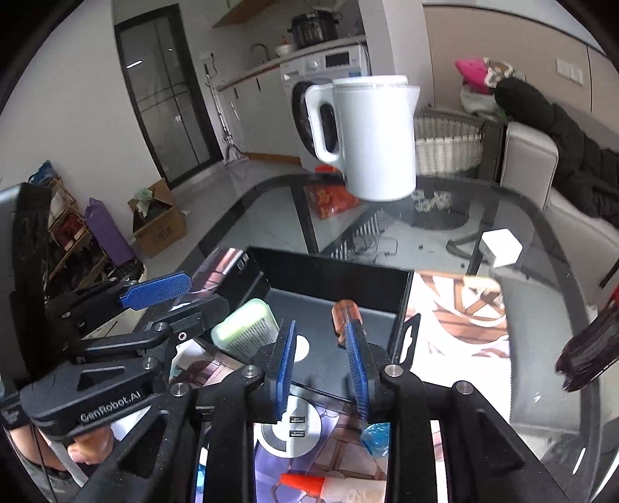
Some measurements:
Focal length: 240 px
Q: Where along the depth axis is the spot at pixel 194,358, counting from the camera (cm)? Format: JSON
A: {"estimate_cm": 24.4}
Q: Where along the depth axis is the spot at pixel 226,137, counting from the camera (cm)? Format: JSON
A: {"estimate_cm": 207.6}
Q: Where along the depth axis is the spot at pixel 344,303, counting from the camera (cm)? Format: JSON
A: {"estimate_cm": 23.5}
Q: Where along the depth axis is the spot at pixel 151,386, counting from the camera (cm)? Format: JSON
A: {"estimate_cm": 7.0}
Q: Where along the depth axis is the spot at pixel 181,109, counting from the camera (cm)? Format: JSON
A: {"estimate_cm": 165.2}
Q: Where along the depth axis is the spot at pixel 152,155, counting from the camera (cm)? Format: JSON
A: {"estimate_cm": 169.4}
